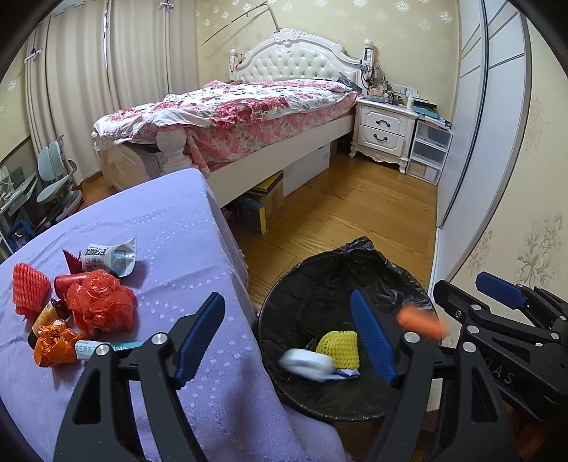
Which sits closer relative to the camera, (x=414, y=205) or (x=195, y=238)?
(x=195, y=238)

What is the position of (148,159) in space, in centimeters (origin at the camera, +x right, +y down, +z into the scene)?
(-54.8, -31.9, 70.4)

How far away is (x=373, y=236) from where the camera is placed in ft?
3.541

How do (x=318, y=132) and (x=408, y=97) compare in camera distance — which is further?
(x=408, y=97)

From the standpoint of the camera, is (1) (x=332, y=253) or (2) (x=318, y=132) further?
(2) (x=318, y=132)

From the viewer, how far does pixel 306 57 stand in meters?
1.694

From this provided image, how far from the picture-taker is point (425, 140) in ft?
4.540

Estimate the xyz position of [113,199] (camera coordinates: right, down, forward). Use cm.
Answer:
(-30.2, -7.0, 28.9)

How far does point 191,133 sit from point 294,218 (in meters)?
0.736

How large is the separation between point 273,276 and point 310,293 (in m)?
0.563

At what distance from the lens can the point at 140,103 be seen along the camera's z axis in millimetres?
1910

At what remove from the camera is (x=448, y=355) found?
0.202 ft

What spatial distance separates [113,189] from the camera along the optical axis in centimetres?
161.3

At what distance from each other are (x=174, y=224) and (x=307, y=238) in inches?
34.32

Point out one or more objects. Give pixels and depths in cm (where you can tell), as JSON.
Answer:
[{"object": "purple-covered table", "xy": [178, 249], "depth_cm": 19.7}, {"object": "blurred white wad", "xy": [309, 363], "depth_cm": 26.7}, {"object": "red foam net", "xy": [30, 288]}, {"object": "orange packet", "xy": [53, 347]}, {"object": "white wrapper", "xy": [110, 258], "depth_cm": 16.0}, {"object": "crumpled orange bag", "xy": [101, 306]}]

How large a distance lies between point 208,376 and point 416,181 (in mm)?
1915

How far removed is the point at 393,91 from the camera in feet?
4.959

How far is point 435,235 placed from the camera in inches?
42.35
